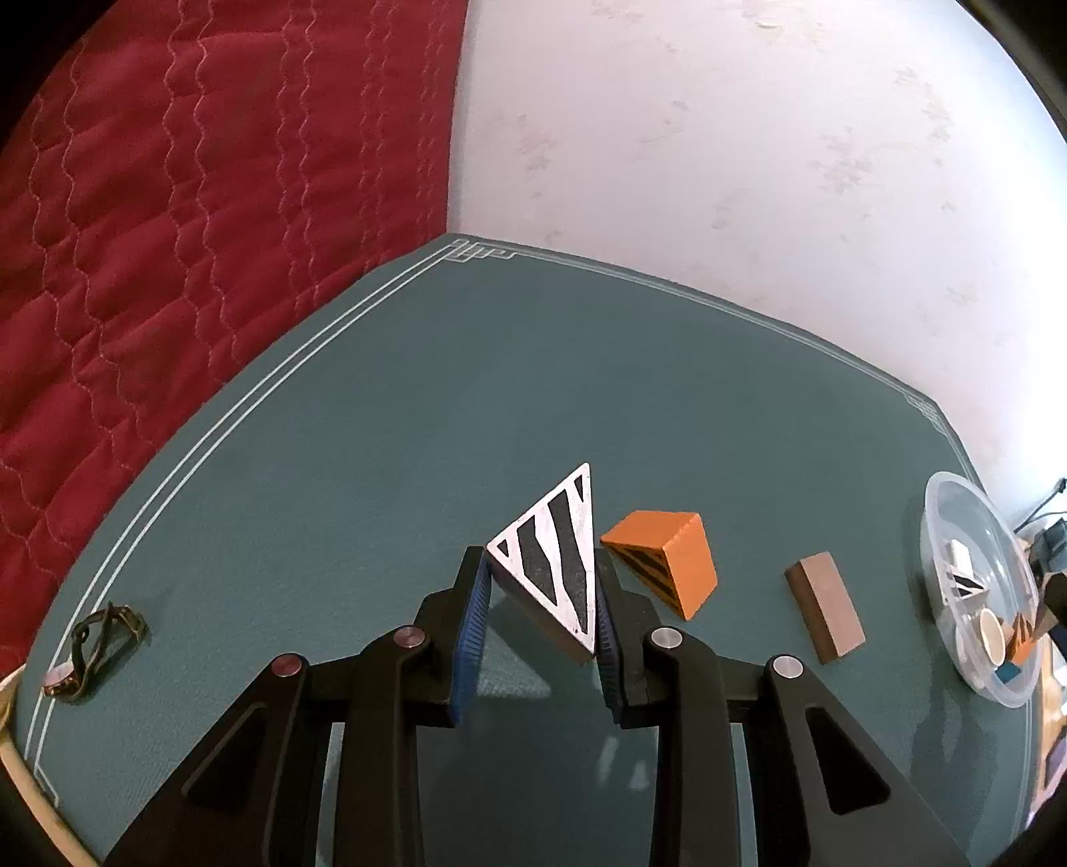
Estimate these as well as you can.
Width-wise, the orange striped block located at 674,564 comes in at 3.8 cm.
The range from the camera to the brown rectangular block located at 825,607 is 15.8 cm.
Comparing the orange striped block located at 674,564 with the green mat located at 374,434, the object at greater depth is the green mat.
